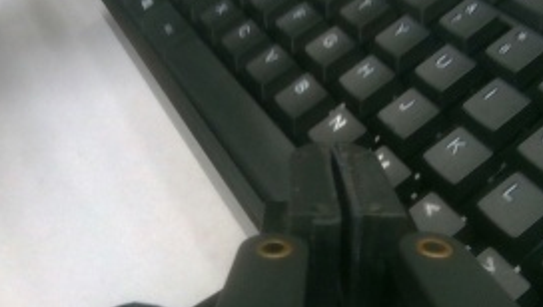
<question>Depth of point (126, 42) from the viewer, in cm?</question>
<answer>Maybe 20.8cm.</answer>
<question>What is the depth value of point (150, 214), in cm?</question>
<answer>Approximately 15.5cm.</answer>
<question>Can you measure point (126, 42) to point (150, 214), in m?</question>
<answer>Roughly 0.094m.</answer>
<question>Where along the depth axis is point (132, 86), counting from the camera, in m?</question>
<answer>About 0.191m from the camera.</answer>
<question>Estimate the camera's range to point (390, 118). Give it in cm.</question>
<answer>It's 12.4cm away.</answer>
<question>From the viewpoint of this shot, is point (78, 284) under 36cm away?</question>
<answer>yes</answer>
